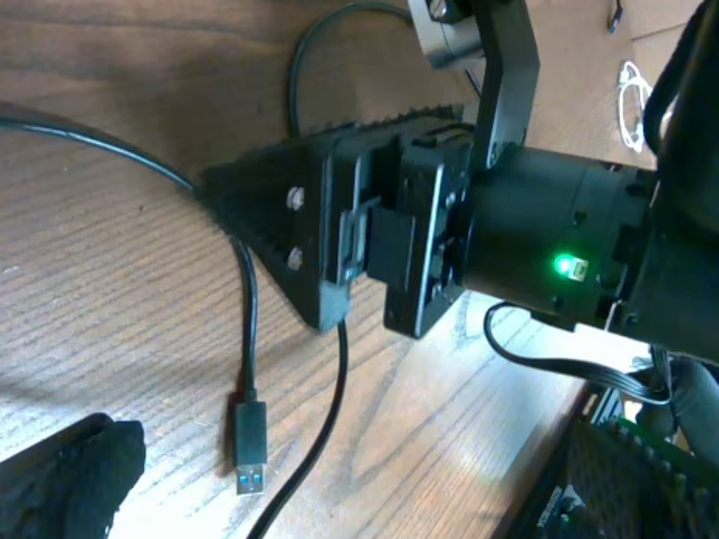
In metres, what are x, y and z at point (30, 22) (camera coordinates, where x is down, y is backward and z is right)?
(-0.087, -0.174, -0.116)

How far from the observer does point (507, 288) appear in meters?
0.164

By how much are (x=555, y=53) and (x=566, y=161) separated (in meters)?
0.417

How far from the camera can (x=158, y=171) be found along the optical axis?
0.206m

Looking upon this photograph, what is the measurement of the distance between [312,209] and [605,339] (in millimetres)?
544

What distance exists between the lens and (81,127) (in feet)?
0.609

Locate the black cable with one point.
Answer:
(251, 321)

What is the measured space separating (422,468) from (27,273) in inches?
10.10

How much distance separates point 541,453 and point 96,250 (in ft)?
1.371

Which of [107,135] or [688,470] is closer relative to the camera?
[688,470]

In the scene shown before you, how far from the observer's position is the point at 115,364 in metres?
0.192

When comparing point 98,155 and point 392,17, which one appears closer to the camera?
point 98,155

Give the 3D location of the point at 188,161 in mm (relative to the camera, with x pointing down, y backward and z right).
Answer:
(-46, -217, -74)

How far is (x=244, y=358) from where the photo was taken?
0.765ft

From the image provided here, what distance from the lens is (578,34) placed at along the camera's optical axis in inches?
22.02

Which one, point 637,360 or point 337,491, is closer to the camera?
point 337,491

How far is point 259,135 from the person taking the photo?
0.244m

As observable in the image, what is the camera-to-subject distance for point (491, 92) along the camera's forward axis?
6.19 inches
